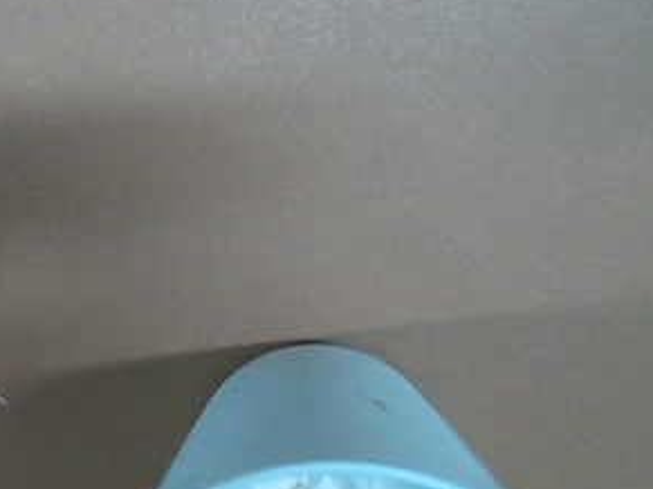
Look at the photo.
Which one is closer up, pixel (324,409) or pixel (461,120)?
Pixel (324,409)
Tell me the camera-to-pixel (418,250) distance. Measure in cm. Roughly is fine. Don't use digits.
Twenty centimetres
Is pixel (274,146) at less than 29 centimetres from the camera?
Yep
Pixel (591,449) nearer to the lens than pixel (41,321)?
Nope
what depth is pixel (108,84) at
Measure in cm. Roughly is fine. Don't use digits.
Eighteen centimetres
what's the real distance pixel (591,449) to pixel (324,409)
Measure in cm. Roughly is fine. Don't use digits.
Nine centimetres
